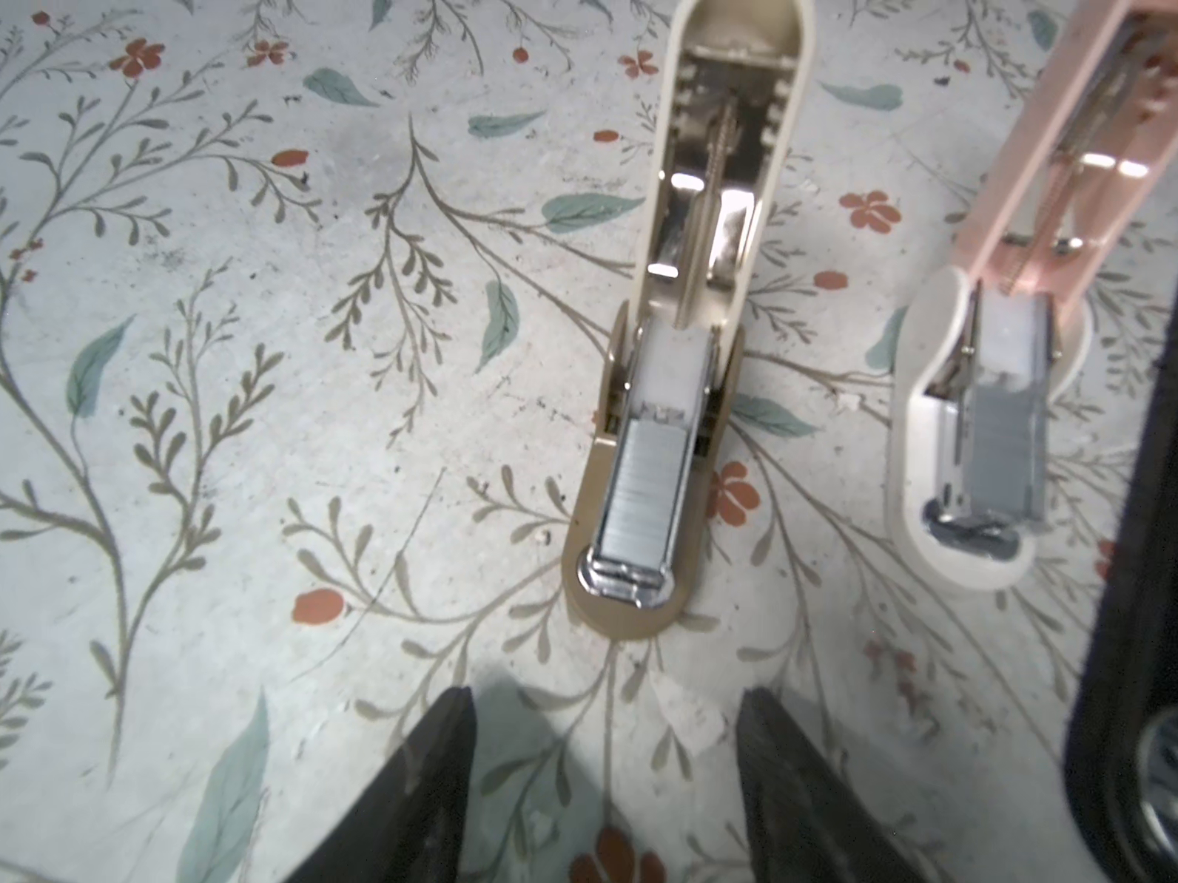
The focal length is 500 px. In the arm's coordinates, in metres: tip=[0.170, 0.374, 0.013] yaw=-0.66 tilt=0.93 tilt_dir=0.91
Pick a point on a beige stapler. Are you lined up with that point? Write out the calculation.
Beige stapler: pixel (649, 430)
Going straight down, the gripper lands at: (601, 714)
Error right in the picture ≈ 0.010 m
Error up in the picture ≈ 0.049 m
Picture right, in the arm's axes = (cos(yaw), sin(yaw)) = (cos(-0.66), sin(-0.66)) = (0.790, -0.613)
Picture up, in the arm's axes = (-sin(yaw), cos(yaw)) = (0.613, 0.790)
Move = error right × picture right + error up × picture up = 0.010 × (0.790, -0.613) + 0.049 × (0.613, 0.790) = (0.038, 0.033) m
New position = tip + move = (0.170, 0.374) + (0.038, 0.033) = (0.208, 0.407) m
Distance to move = √(0.038² + 0.033²) = 0.050 m
Lined up (within 0.02 m)? 0.050 ≥ 0.02, so no
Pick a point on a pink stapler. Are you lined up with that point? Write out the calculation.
Pink stapler: pixel (1000, 430)
Going straight down, the gripper lands at: (601, 714)
Error right in the picture ≈ 0.083 m
Error up in the picture ≈ 0.048 m
Picture right, in the arm's axes = (cos(yaw), sin(yaw)) = (cos(-0.66), sin(-0.66)) = (0.790, -0.613)
Picture up, in the arm's axes = (-sin(yaw), cos(yaw)) = (0.613, 0.790)
Move = error right × picture right + error up × picture up = 0.083 × (0.790, -0.613) + 0.048 × (0.613, 0.790) = (0.095, -0.013) m
New position = tip + move = (0.170, 0.374) + (0.095, -0.013) = (0.265, 0.361) m
Distance to move = √(0.095² + (-0.013)²) = 0.096 m
Lined up (within 0.02 m)? 0.096 ≥ 0.02, so no
